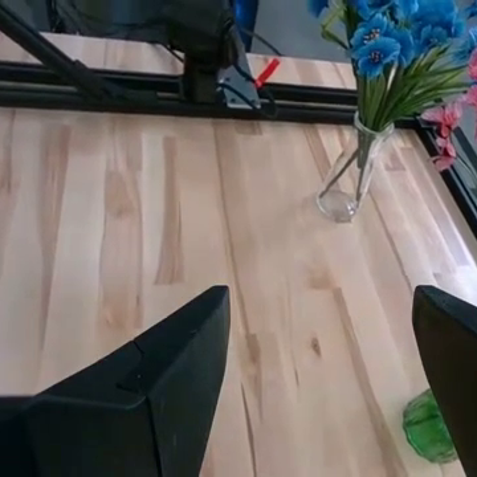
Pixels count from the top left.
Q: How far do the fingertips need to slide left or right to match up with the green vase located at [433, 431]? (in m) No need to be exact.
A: 0.12 metres right, roughly.
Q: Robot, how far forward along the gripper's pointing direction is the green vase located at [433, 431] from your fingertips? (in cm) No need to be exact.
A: 21 centimetres along the approach axis.
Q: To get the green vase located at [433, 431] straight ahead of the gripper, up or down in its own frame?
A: The gripper should go down.
